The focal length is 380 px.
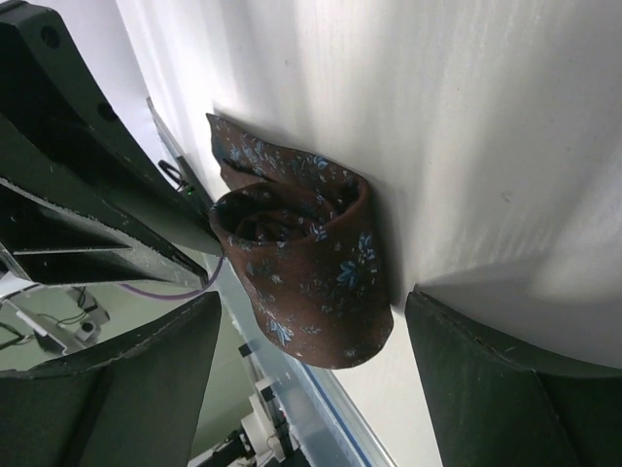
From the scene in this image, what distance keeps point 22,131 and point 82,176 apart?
0.025m

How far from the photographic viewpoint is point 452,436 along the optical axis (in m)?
0.100

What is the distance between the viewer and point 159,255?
181mm

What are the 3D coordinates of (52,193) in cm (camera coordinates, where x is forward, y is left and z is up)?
(15.4, 10.0, 0.6)

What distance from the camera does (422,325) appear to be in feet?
0.414

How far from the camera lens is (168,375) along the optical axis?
0.095 metres

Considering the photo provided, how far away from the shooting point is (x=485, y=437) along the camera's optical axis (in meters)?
0.080

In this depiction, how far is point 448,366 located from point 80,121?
16.7cm

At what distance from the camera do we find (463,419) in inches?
3.63

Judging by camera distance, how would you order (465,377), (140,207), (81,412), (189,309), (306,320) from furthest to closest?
(140,207) > (306,320) > (189,309) > (465,377) > (81,412)

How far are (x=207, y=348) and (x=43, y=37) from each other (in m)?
0.137

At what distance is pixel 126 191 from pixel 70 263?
5.3 cm

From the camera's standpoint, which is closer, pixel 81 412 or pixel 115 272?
pixel 81 412

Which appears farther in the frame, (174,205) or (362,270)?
(174,205)

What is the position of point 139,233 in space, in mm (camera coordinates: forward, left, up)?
(174, 75, -10)

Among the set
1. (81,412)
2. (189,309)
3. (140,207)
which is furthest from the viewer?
(140,207)

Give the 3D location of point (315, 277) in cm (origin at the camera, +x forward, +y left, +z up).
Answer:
(13.4, -0.3, -2.3)

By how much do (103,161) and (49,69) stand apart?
1.52 inches

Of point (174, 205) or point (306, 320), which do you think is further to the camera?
point (174, 205)

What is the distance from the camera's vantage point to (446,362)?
4.09 inches

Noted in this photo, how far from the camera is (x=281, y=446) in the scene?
0.797 meters

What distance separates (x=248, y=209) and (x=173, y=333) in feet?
0.277

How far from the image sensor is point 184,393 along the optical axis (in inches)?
4.14
